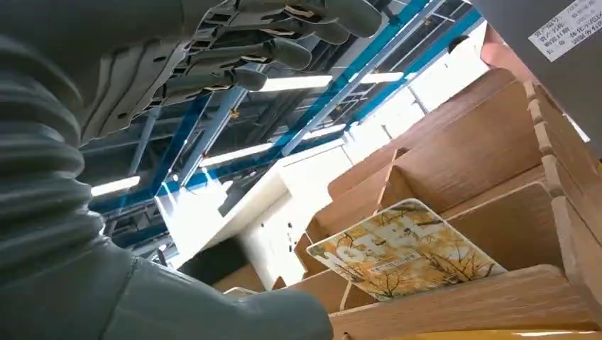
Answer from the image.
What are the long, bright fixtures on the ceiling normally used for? They are normally used to illuminate the room.
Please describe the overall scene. The photo looks upward from beside a grey robotic hand toward a wooden rack divided into compartments. A flat item with rounded corners and a picture of autumn trees rests in the rack. Above, there is an industrial-style ceiling with blue beams and bright strip lights.
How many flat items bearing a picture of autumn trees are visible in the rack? One
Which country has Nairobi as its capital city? Kenya
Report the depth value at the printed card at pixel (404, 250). 100 millimetres
